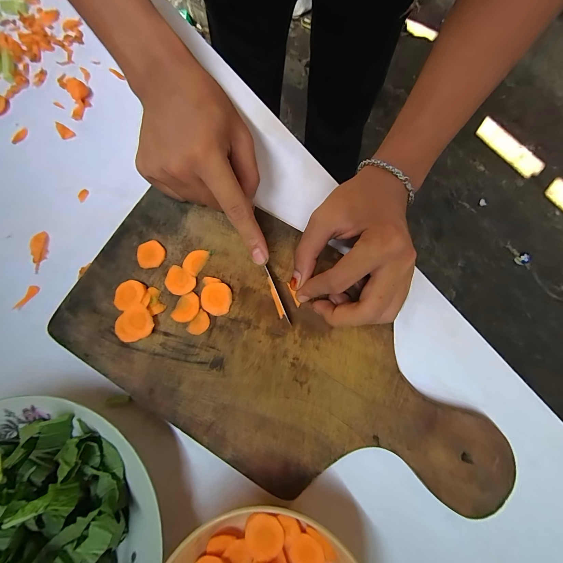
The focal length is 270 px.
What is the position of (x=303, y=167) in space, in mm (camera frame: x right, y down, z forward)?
(23, -117, 279)

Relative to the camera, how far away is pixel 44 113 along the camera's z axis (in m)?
0.304

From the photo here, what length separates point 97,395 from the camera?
0.235m

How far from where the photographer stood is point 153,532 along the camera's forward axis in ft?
0.601

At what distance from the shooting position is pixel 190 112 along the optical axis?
193mm

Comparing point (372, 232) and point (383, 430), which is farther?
point (383, 430)

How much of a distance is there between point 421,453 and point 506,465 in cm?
6.6

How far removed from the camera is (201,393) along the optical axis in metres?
0.223

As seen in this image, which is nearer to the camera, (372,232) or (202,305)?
(372,232)

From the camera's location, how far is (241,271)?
24.4 cm

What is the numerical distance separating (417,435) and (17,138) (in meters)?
0.491

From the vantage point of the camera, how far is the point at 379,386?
0.222 metres

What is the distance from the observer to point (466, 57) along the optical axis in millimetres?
196

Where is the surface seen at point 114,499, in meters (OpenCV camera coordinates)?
(-0.116, 0.150, 0.188)

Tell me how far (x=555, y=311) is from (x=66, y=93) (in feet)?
4.651

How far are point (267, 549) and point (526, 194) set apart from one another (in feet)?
4.585

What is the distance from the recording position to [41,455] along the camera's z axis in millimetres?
198

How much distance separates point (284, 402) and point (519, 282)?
1.164m

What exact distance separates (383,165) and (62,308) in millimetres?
302

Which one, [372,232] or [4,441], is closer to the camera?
[372,232]

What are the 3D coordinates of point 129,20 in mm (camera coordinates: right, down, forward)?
(-113, -194, 203)
